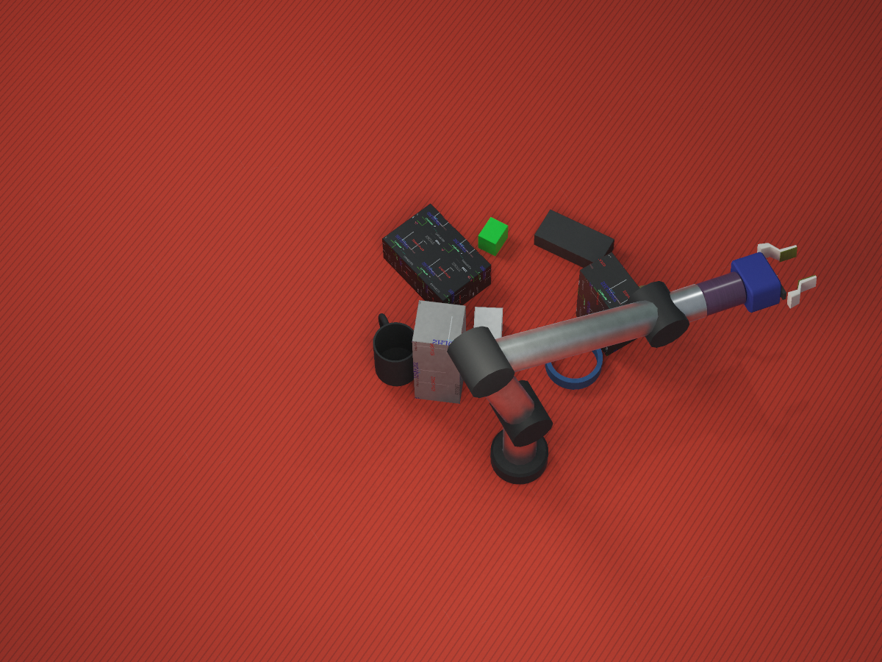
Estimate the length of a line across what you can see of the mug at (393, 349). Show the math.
Physical span ≈ 10.2 cm
Endpoints: (393, 322), (393, 385)
Apparent span = 385 − 322 = 63 px
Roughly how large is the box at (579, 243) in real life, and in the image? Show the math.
Physical span ≈ 11.7 cm
Endpoints: (540, 226), (604, 255)
Apparent span = √((604 − 540)² + (255 − 226)²) = 70 px
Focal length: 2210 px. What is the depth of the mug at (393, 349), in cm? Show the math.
Distance = focal length × physical span / apparent span = 2210 × 10.2 / 63 = 357.8 cm
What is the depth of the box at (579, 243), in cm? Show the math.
Distance = focal length × physical span / apparent span = 2210 × 11.7 / 70 = 369.4 cm
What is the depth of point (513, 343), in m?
3.113
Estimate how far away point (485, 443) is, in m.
3.478
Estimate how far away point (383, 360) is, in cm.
345.7
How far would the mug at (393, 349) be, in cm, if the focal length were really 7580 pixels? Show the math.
Distance = focal length × physical span / apparent span = 7580 × 10.2 / 63 = 1227.2 cm
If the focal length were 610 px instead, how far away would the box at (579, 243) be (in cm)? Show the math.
Distance = focal length × physical span / apparent span = 610 × 11.7 / 70 = 102.0 cm
